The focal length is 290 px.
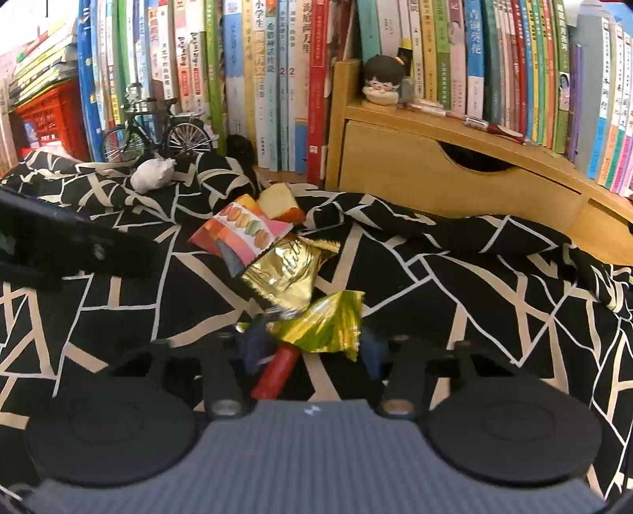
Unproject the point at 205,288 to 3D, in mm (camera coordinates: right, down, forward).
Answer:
(-71, 25, 186)

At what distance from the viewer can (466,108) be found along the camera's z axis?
24.4cm

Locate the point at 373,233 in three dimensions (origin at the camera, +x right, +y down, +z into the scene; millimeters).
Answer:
(49, -15, 233)

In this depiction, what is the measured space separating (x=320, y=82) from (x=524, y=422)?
0.257 meters

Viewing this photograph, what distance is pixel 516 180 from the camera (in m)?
0.208

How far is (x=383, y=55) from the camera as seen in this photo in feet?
0.674

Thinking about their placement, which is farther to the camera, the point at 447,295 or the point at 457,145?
the point at 457,145

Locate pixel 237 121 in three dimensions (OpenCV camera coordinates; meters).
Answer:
(-0.090, -0.157, 0.325)

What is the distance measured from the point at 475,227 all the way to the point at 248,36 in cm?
29.1

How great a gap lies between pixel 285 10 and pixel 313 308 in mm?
263

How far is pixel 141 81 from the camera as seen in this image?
274 millimetres

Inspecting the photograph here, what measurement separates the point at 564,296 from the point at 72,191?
524 mm

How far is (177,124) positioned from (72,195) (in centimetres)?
15.5

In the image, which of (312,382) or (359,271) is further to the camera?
(359,271)

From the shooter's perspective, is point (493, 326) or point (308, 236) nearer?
point (493, 326)

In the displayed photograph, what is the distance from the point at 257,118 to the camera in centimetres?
29.7

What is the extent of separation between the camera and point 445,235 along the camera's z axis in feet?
0.734

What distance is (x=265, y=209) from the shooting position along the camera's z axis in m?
0.237

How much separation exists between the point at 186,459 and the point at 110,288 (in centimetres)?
18.7

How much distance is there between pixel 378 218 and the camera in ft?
0.760

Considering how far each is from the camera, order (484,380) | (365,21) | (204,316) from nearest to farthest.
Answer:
(484,380), (204,316), (365,21)

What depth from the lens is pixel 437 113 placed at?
23.2 centimetres

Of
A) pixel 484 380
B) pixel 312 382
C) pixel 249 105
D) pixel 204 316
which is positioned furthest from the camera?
pixel 249 105
